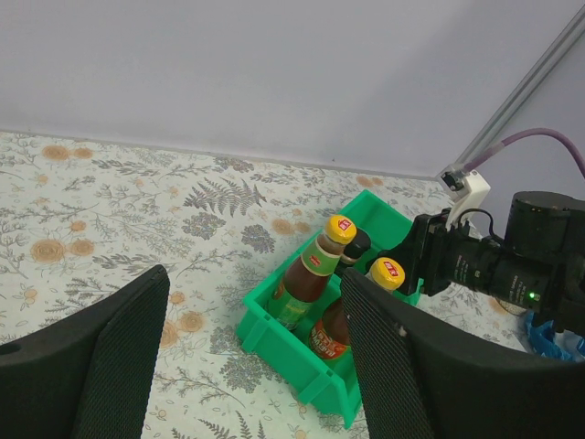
[request] Which way is the green divided bin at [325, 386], left or right of the gripper jaws?
[reply] right
[request] Determine if the brown bottle at [312, 269] is positioned left of the end effector.
[reply] No.
[request] The brown bottle at [312, 269]: still ahead of the fingertips after they advance 10 inches in the direction they face?
[reply] No.
